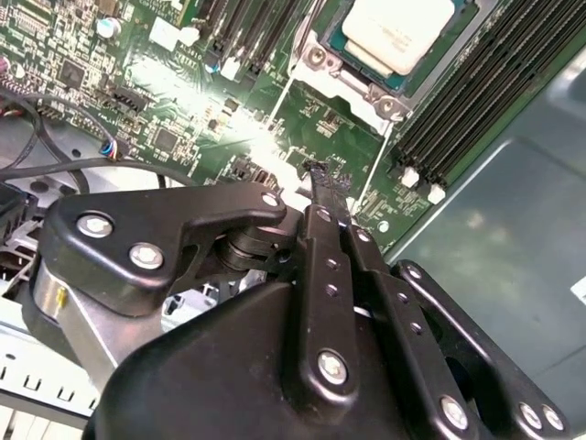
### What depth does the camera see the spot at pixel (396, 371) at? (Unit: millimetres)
76 millimetres

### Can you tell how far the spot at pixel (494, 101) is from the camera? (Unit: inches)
7.8 inches

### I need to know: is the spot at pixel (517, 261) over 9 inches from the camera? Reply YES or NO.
NO

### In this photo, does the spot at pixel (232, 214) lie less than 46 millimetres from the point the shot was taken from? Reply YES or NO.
NO

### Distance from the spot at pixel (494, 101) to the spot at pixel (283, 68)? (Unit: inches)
4.6 inches

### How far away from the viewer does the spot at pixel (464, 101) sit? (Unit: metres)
0.198 metres

